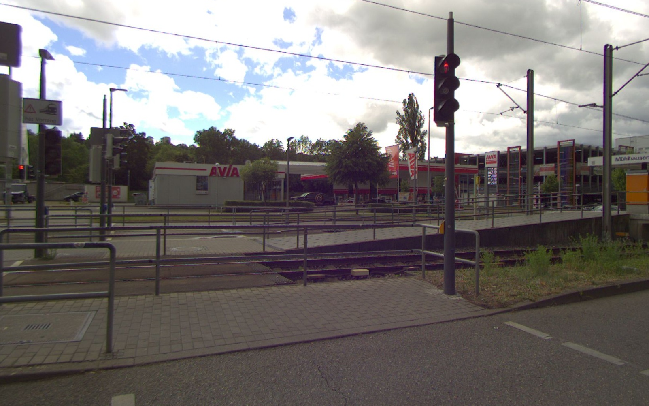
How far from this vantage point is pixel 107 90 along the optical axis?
14941mm

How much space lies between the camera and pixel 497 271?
23.2ft

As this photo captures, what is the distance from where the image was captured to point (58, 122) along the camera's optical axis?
8.10 m

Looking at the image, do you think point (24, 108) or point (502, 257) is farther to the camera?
point (502, 257)

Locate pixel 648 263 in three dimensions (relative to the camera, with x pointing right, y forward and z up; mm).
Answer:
(6483, 8142, -1172)

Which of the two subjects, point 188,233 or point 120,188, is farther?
point 120,188

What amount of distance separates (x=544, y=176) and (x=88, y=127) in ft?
208

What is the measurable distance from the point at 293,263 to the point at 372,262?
188cm

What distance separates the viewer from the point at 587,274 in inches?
277

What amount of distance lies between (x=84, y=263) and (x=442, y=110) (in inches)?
272

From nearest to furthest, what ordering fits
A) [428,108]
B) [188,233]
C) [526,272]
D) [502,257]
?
[428,108], [526,272], [502,257], [188,233]

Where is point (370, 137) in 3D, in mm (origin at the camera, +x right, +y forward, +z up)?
(4178, 36364, 5772)

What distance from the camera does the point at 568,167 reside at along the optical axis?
6925cm

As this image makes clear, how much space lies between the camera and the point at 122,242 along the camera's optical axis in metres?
10.5

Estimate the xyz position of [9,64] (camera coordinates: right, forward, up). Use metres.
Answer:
(-3.71, 4.58, 1.56)

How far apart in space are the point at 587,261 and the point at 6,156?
898 centimetres

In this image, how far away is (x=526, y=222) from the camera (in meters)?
14.4

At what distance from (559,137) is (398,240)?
2804 inches

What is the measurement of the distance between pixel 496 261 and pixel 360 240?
3715 mm

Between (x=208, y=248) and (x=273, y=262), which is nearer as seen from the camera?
(x=273, y=262)

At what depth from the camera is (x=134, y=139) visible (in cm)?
7859

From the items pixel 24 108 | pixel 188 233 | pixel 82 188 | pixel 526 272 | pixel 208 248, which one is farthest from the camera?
pixel 82 188

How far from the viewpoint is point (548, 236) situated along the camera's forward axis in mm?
14968
